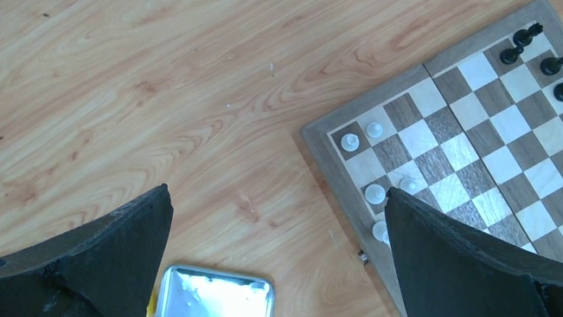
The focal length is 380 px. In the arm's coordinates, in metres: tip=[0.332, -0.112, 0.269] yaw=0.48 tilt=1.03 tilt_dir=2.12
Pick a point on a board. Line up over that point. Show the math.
Board: pixel (482, 138)
Where the gripper would land: (304, 199)
Offset right in the picture ≈ 0.179 m
Offset up in the picture ≈ 0.061 m
Picture right, in the arm's axes = (cos(yaw), sin(yaw)) = (cos(0.48), sin(0.48)) = (0.887, 0.462)
Picture up, in the arm's axes = (-sin(yaw), cos(yaw)) = (-0.462, 0.887)
Move = offset right · picture right + offset up · picture up = 0.179 · (0.887, 0.462) + 0.061 · (-0.462, 0.887) = (0.131, 0.137) m
Target = tip + move = (0.332, -0.112) + (0.131, 0.137) = (0.463, 0.025) m
Length of the move = √(0.131² + 0.137²) = 0.190 m
Already lined up (within 0.02 m)? 0.190 ≥ 0.02, so no
